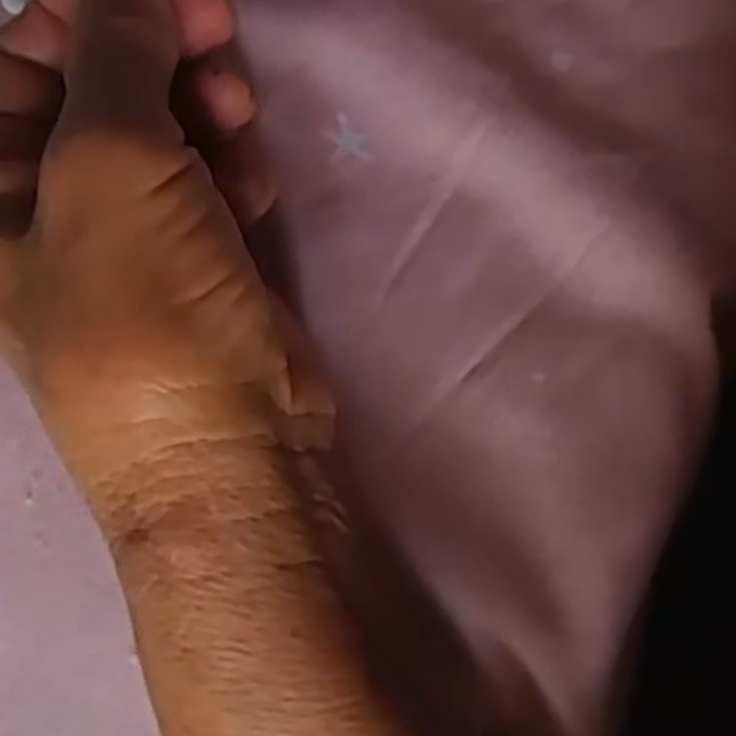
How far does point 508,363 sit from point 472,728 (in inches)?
3.22

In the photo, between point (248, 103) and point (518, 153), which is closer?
point (248, 103)

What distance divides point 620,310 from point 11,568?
0.517 ft

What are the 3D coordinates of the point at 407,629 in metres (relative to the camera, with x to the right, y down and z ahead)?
(0.009, 0.054, 0.211)

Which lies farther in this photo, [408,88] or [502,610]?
[408,88]

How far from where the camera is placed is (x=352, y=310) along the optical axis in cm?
24.4

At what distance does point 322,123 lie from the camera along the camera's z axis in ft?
0.850

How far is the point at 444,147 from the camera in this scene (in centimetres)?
25.1

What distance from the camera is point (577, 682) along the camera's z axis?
223mm

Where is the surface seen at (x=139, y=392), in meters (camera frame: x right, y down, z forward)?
(-0.038, 0.004, 0.167)

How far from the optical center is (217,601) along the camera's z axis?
6.68 inches

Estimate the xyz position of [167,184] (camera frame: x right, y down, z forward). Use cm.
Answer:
(-3.5, -3.3, 17.3)

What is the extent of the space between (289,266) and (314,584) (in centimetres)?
9.4

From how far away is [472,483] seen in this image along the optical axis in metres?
0.233

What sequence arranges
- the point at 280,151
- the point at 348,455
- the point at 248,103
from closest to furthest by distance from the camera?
the point at 248,103 → the point at 348,455 → the point at 280,151

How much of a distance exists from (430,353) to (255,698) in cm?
9.9

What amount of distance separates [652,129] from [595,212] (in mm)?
31

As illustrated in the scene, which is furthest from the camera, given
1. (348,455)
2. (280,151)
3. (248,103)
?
(280,151)

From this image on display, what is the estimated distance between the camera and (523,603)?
22.6cm

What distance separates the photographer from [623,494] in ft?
0.761

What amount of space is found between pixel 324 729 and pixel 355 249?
119 mm

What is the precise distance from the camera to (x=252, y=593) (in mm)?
172
